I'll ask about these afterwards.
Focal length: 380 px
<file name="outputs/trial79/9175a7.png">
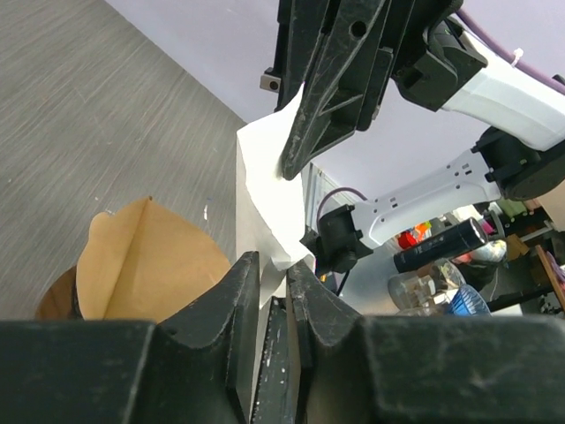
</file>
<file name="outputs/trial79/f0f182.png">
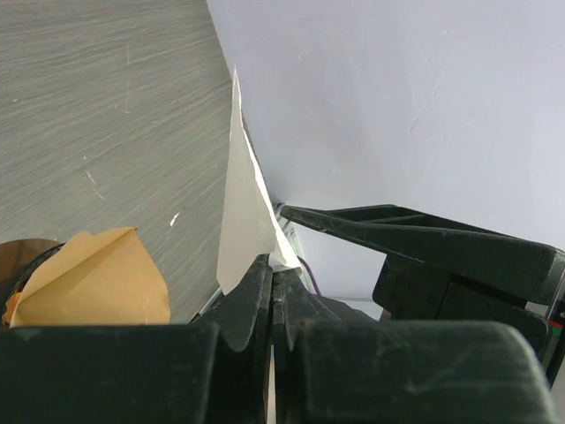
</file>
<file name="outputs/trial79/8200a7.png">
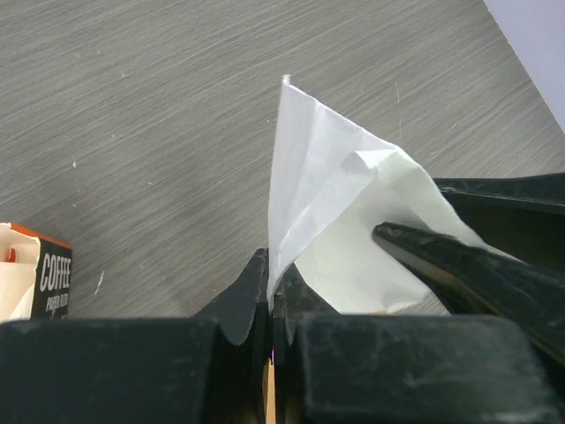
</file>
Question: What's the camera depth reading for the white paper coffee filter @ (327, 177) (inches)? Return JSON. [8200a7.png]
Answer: {"result_in": 5.0}

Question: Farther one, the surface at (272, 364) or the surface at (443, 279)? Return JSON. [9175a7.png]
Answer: {"result": "surface at (443, 279)"}

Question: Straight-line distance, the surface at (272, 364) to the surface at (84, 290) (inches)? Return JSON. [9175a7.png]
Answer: {"result_in": 15.5}

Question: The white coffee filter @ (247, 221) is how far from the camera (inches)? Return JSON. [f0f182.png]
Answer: {"result_in": 6.3}

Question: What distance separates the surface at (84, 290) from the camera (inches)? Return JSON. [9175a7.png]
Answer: {"result_in": 7.5}

